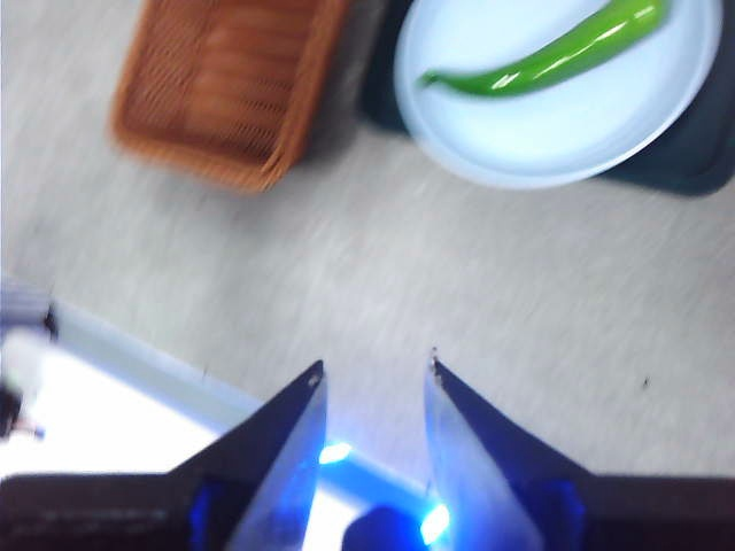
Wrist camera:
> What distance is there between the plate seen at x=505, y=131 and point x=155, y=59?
308 mm
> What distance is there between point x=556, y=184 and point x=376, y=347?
178 mm
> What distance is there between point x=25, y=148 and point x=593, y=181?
602 mm
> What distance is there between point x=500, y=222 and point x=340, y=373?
170 mm
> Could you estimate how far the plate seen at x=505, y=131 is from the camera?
375 mm
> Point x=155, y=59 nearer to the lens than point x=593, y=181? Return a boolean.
false
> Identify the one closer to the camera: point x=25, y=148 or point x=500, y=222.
point x=500, y=222
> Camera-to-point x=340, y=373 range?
410 mm
